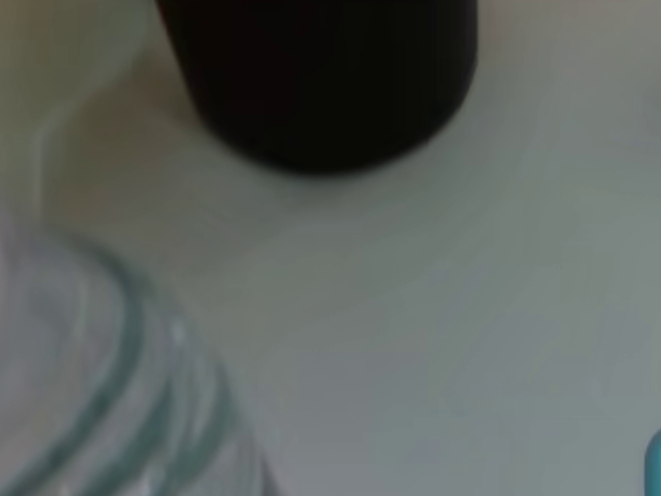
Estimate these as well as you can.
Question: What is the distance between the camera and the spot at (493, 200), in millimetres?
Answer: 314 millimetres

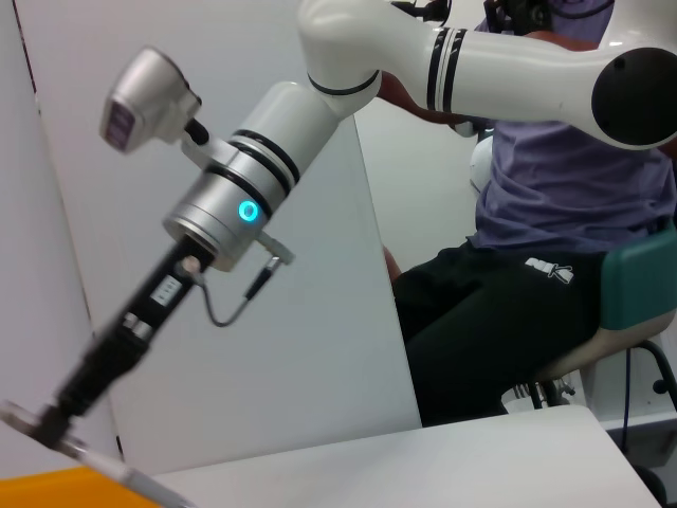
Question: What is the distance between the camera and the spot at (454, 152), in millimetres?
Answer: 2131 millimetres

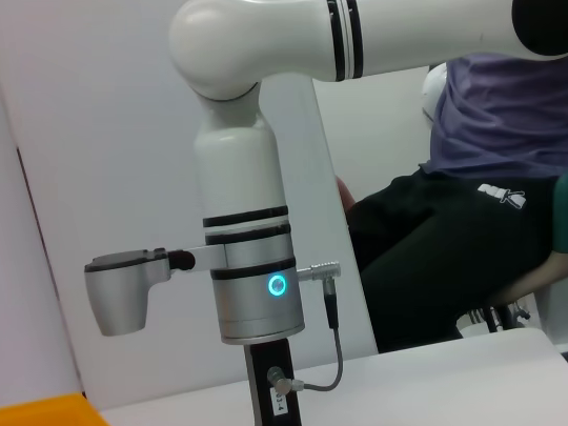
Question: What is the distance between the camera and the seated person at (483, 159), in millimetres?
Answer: 1121 millimetres

